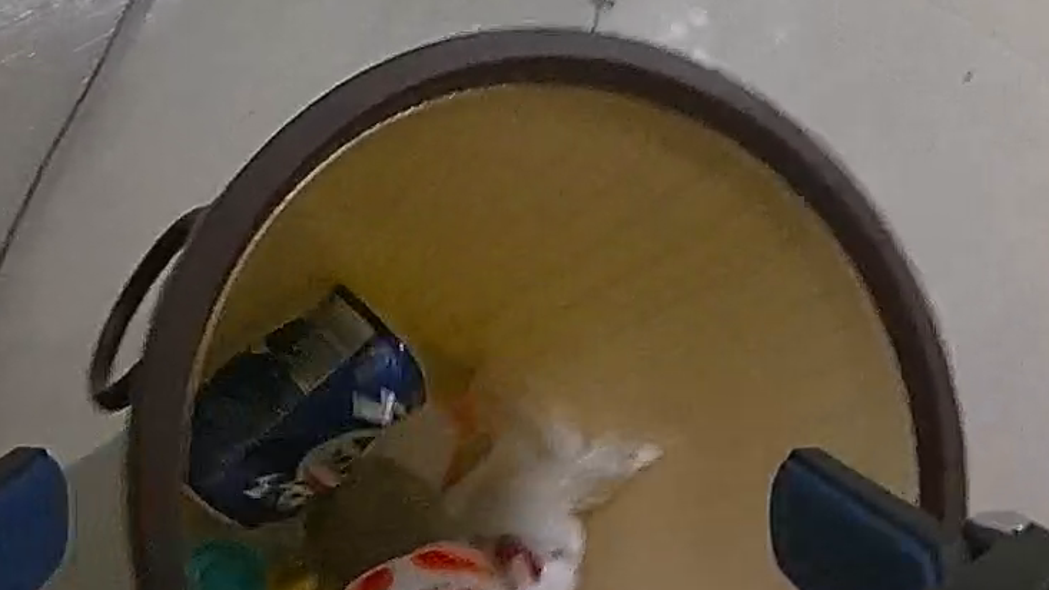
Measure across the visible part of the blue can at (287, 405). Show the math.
Actual size ~ 6.1 cm
Edge pixels: (240, 353), (344, 468)
Size in the image = sqrt((344 - 240)**2 + (468 - 353)**2) = 155 px
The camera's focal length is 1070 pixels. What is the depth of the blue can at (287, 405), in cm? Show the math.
Distance = focal length * actual size / size in the image = 1070 * 6.1 / 155 = 42.1 cm
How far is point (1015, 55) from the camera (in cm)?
77.4
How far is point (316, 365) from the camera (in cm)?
41.6
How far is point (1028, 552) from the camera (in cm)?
8.5
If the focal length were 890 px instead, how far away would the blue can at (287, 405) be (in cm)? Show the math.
Distance = focal length * actual size / size in the image = 890 * 6.1 / 155 = 35.0 cm
